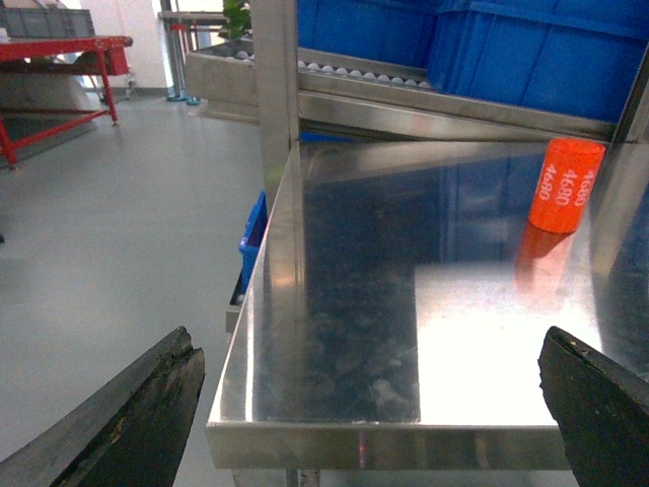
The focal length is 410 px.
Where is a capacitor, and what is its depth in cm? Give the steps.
Pixel: (565, 186)
Opposite edges: (548, 233), (579, 139)
Span in the image = sqrt((579 - 548)**2 + (233 - 139)**2) = 99 px
Actual span ~ 9.4 cm
Distance = focal length * actual span / span in the image = 410 * 9.4 / 99 = 38.9 cm
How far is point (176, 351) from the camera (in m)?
0.09
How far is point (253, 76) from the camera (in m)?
0.69
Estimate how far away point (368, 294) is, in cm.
31.8
